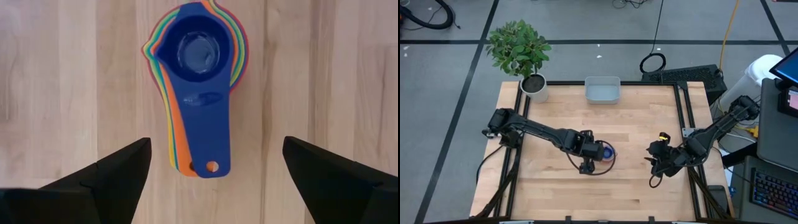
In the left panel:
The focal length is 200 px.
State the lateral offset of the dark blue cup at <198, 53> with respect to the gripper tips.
1.2 centimetres to the left
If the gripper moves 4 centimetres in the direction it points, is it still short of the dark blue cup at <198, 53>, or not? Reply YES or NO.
YES
